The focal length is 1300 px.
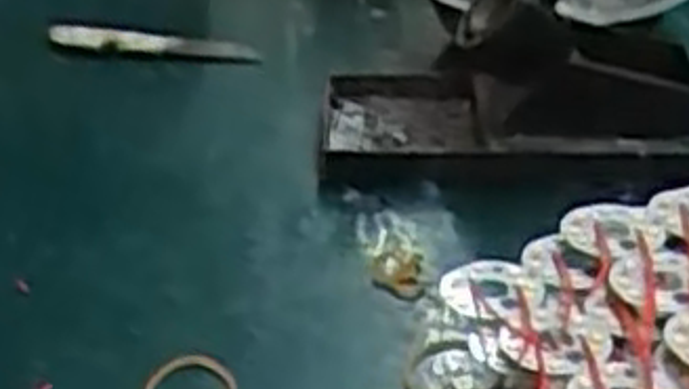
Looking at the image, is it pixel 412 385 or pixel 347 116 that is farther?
pixel 347 116

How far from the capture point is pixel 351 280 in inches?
18.17

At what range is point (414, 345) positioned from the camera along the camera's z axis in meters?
0.433

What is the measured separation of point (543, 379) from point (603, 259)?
0.187 ft

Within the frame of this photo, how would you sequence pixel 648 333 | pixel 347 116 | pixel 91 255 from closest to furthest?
pixel 648 333, pixel 91 255, pixel 347 116

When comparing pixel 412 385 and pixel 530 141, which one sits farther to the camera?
pixel 530 141

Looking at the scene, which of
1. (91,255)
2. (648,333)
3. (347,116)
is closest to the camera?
(648,333)

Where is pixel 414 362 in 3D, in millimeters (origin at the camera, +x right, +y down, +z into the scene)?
(22, 54, 426)

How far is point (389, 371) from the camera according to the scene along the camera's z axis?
423 millimetres

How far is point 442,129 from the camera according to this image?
0.546 metres

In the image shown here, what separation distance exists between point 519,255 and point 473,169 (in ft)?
0.290

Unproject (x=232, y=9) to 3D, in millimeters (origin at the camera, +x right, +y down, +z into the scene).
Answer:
(-65, -107, 758)

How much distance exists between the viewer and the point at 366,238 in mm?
481

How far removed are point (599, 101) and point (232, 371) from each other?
0.188m

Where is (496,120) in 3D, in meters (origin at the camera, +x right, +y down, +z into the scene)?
(0.061, -0.030, 0.545)

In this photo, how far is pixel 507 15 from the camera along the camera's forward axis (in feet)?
1.689

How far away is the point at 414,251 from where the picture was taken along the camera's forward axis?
474 millimetres

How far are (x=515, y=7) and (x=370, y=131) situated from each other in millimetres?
76

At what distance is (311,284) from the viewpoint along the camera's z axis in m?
0.457

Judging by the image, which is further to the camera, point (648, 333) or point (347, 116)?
point (347, 116)

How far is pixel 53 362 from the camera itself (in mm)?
416
